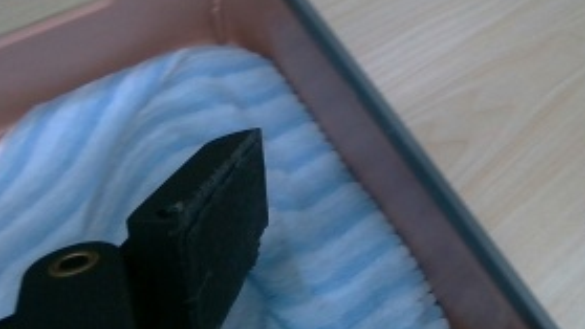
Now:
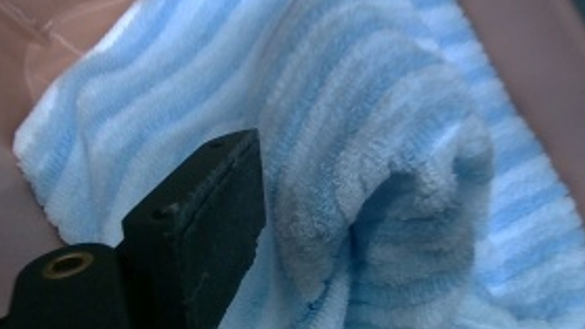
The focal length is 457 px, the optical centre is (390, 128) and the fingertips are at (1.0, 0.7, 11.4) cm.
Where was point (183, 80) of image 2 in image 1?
[45, 207]
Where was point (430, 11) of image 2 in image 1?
[265, 104]
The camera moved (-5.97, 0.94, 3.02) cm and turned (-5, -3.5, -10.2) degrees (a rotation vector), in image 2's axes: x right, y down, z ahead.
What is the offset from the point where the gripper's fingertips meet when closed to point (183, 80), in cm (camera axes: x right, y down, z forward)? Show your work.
Same point in image 1: (45, 207)
Lens distortion: small
With the camera's turn undone = (45, 207) rotated by (5, 3.5, 10.2) degrees = (84, 107)
Disparity in x = 84 - 183 = -99 px
Pixels from centre = 84 - 390 = -306 px
Depth = (focal length * move right - pixels from centre * move ahead) / disparity = (457 * (-5.97) - (-306) * 3.02) / (-99) = (-2728.29 - (-924.12)) / (-99) = -1804.17 / (-99) = 18.2 cm
Right of the camera = (x - centre x) * depth / focal length = (183 - 390) * 18.2 / 457 = -8.2 cm
Down from the camera = (y - centre y) * depth / focal length = (80 - 128) * 18.2 / 457 = -1.9 cm
Offset = (right, down, depth) - fingertips = (-8.2, -1.9, 18.2) - (1.0, 0.7, 11.4) = (-9.2, -2.6, 6.8) cm
Would closing now pinch that exact spot? no
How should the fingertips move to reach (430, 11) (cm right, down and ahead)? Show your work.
Same point in image 1: (265, 104)
Lens distortion: small
With the camera's turn undone = (265, 104) rotated by (5, 3.5, 10.2) degrees = (303, 45)
Disparity in x = 303 - 430 = -127 px
Pixels from centre = 303 - 390 = -87 px
Depth = (focal length * move right - pixels from centre * move ahead) / disparity = (457 * (-5.97) - (-87) * 3.02) / (-127) = (-2728.29 - (-262.74)) / (-127) = -2465.55 / (-127) = 19.4 cm
Right of the camera = (x - centre x) * depth / focal length = (430 - 390) * 19.4 / 457 = 1.7 cm
Down from the camera = (y - centre y) * depth / focal length = (11 - 128) * 19.4 / 457 = -5.0 cm
Offset = (right, down, depth) - fingertips = (1.7, -5.0, 19.4) - (1.0, 0.7, 11.4) = (0.7, -5.7, 8.0) cm
Would closing now pinch that exact spot? no
